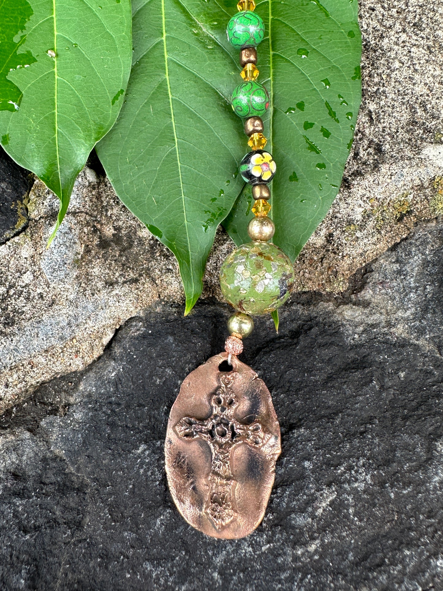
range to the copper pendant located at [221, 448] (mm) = 156
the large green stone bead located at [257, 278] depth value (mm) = 153
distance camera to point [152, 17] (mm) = 158
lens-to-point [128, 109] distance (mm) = 157
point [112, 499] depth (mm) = 152
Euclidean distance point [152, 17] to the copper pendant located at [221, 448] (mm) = 108
